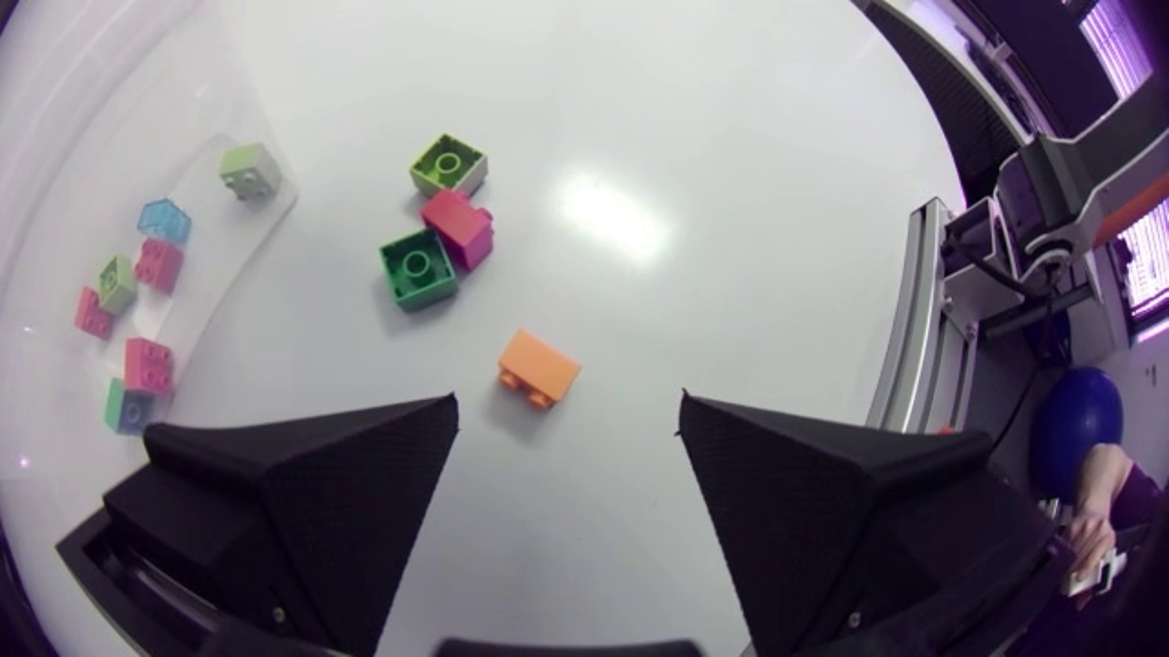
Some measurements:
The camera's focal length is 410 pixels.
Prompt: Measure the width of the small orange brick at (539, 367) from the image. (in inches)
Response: 1.2 in

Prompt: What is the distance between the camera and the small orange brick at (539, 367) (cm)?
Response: 17.5 cm

